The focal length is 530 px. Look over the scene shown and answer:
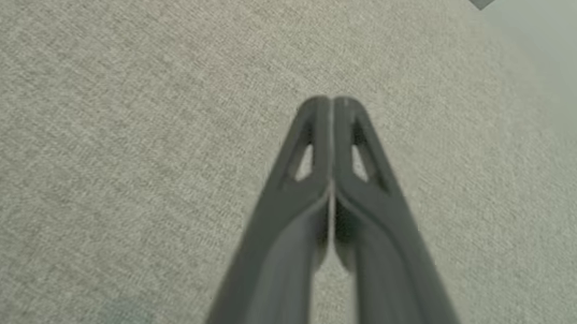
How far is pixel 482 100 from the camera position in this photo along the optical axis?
13.36 inches

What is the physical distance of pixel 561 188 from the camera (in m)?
0.35

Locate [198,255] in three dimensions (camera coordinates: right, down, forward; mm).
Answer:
(-30, 31, 182)

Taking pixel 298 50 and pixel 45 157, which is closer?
pixel 45 157

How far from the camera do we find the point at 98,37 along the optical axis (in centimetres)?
18.8

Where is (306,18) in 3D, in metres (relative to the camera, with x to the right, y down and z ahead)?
(0.009, -0.073, 0.261)

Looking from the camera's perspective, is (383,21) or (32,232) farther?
(383,21)

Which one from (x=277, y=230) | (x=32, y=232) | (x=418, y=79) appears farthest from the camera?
(x=418, y=79)

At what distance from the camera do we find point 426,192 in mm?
259

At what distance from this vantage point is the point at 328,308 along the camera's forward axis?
0.20 metres

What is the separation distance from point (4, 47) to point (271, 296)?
145 mm

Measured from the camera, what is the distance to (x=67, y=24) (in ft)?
0.60

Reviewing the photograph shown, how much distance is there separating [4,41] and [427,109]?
209mm

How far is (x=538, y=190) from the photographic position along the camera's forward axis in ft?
1.07

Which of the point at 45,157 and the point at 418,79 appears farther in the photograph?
the point at 418,79

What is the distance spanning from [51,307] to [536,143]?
12.53 inches

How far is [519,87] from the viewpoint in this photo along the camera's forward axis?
15.49 inches

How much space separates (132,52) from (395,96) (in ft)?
0.47

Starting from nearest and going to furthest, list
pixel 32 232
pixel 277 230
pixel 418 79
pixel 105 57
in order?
pixel 277 230 → pixel 32 232 → pixel 105 57 → pixel 418 79

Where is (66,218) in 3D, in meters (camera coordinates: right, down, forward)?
(-0.066, 0.016, 0.162)

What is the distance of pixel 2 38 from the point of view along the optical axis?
0.553 feet

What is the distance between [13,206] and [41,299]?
2.7 centimetres

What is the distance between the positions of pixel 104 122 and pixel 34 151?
2.4cm
